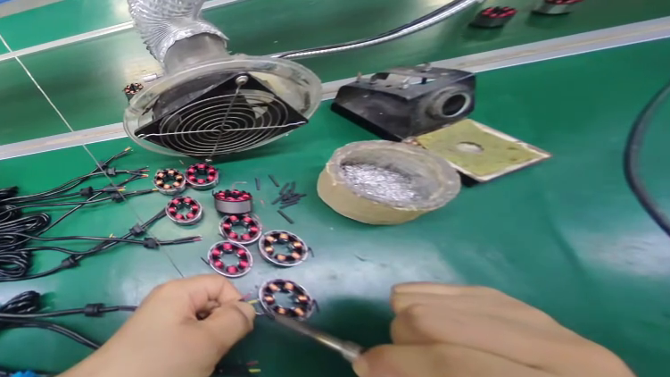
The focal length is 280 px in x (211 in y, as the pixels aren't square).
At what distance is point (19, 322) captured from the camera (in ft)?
0.619

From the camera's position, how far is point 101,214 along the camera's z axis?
0.869 ft

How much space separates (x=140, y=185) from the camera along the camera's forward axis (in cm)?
29.3

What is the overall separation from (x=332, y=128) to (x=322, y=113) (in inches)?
1.15

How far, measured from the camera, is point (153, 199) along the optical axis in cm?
29.0

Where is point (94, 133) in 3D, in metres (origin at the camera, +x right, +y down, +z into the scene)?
(-0.295, -0.090, 0.316)

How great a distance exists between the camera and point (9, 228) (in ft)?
0.688

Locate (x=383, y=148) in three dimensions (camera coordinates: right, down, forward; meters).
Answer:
(0.041, -0.048, 0.330)

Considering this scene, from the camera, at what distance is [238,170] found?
336 millimetres

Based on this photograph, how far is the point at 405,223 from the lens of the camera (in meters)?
0.347

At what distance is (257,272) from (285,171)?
0.453ft

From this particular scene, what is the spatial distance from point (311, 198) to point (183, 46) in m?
0.257

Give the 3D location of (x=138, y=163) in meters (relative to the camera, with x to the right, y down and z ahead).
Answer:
(-0.205, -0.029, 0.309)

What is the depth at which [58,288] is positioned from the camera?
25.1 cm

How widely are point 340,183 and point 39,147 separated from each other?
0.391m

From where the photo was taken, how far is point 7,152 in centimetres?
26.3
